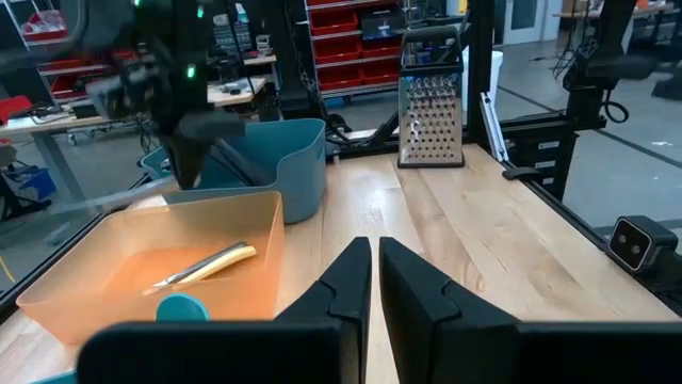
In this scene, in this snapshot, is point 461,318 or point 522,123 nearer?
point 461,318

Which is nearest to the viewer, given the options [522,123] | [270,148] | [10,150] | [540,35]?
[270,148]

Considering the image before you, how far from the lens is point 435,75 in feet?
2.08

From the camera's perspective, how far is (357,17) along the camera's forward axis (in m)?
4.24

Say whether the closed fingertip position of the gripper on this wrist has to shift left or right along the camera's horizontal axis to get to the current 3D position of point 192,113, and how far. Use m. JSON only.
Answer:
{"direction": "left", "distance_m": 0.169}

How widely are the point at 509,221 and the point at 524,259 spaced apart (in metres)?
0.09

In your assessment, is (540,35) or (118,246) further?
(540,35)

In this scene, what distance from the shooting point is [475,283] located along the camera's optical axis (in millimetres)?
390

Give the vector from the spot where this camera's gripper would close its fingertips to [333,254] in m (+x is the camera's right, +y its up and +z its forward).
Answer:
(-0.025, -0.061, 0.360)

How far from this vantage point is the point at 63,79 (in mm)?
4317

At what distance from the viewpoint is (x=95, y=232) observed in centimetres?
47.5

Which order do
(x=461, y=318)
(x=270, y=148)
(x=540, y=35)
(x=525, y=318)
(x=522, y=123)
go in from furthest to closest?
(x=540, y=35), (x=522, y=123), (x=270, y=148), (x=525, y=318), (x=461, y=318)

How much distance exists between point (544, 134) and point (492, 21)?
0.908ft

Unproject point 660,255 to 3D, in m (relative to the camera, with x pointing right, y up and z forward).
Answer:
(0.320, -0.061, 0.345)

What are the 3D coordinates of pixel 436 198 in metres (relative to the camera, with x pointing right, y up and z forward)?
(0.154, -0.006, 0.574)

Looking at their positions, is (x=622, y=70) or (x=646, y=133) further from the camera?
(x=646, y=133)

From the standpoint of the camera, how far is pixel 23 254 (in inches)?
93.21

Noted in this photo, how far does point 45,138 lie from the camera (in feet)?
8.38

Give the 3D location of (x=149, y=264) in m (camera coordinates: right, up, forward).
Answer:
(-0.283, -0.100, 0.500)

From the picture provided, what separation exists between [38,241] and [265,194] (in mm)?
2955

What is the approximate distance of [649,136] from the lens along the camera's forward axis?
2976 mm

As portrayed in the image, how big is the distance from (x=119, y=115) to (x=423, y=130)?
50.7 cm

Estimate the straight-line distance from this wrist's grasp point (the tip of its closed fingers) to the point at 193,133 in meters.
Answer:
0.29

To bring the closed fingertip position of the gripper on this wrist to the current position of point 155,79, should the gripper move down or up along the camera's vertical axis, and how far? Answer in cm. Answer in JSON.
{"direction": "up", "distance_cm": 13.3}

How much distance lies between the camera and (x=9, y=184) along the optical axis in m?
2.84

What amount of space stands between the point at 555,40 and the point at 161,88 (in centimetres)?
653.8

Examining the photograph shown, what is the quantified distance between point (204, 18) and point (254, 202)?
246mm
